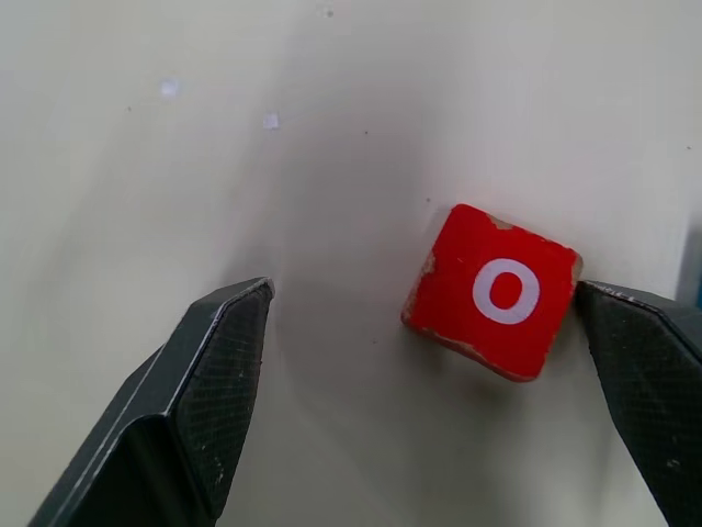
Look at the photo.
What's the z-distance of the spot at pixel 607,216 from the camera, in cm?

11

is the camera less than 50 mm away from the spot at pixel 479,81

No

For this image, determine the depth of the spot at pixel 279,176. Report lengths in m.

0.11

